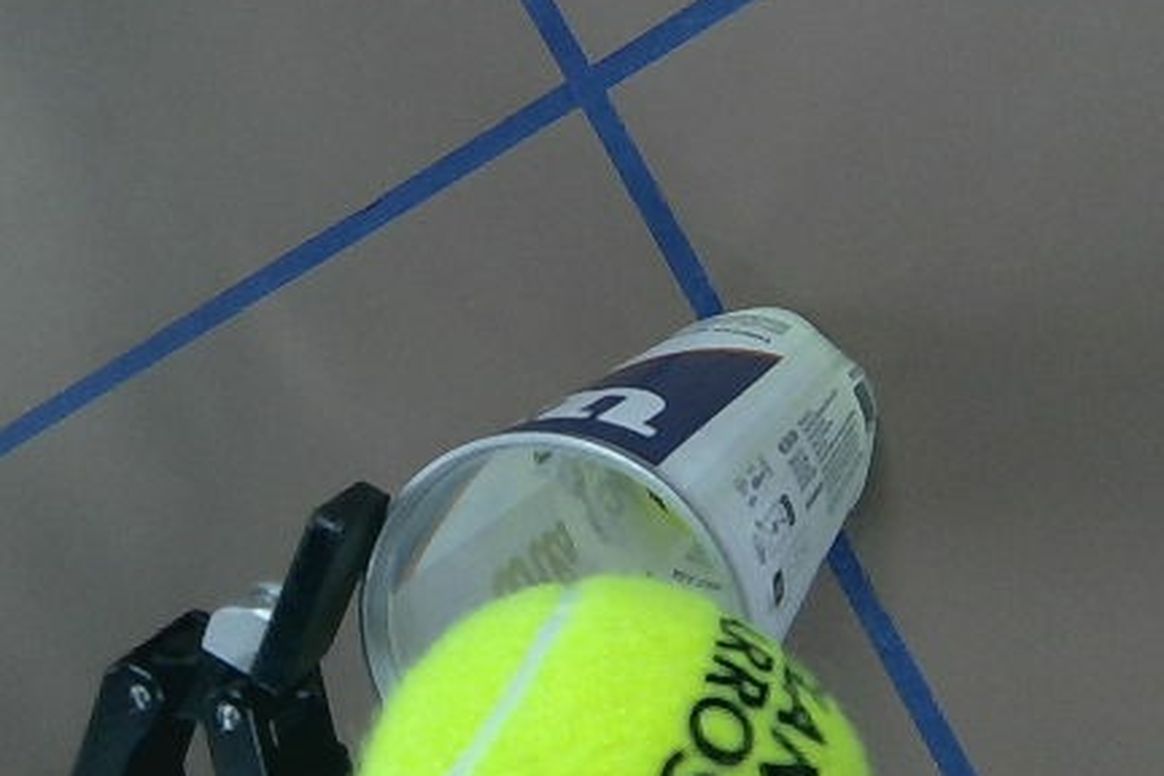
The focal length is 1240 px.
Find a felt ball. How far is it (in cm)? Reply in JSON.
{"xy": [599, 750], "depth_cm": 13.0}
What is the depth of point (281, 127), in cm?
46.3
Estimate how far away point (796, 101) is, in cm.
40.0
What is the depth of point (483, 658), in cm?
14.8
